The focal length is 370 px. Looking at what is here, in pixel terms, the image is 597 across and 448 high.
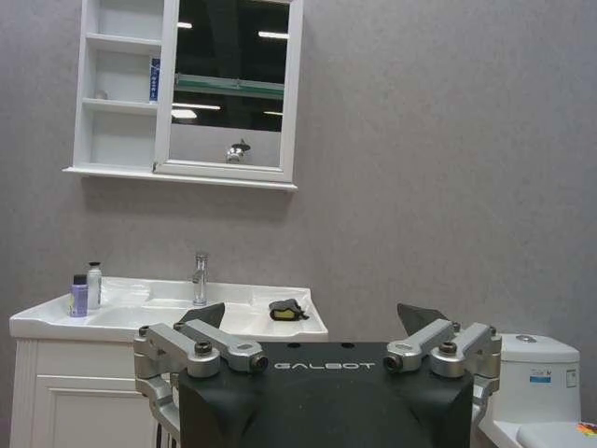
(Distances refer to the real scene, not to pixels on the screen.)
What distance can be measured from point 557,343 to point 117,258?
1703mm

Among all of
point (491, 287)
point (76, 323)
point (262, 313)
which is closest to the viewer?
point (76, 323)

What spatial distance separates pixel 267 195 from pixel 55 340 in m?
0.802

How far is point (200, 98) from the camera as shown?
1.269 metres

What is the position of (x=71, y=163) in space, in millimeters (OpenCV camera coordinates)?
(-819, -229, 1328)

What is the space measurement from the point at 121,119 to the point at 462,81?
132.0 cm

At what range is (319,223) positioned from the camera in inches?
55.28

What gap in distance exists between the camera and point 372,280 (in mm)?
1426

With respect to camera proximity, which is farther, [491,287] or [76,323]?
[491,287]

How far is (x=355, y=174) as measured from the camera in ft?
4.626

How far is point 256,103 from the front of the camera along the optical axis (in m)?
1.288

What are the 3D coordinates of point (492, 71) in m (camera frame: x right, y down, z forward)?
(0.797, -0.619, 1.440)

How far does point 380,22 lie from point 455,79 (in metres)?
0.372

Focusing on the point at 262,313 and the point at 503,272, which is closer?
the point at 262,313

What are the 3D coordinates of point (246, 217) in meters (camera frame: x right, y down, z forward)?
(-0.178, -0.034, 1.381)

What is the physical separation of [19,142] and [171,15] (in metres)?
0.720

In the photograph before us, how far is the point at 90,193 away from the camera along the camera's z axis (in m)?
1.336

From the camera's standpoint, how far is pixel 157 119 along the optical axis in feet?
4.397

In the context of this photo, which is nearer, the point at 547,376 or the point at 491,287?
the point at 547,376

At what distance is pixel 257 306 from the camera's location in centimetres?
131.6

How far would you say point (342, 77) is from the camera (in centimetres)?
139.5

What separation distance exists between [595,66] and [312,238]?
4.445 feet

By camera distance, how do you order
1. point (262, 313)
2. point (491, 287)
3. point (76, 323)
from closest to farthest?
point (76, 323) < point (262, 313) < point (491, 287)
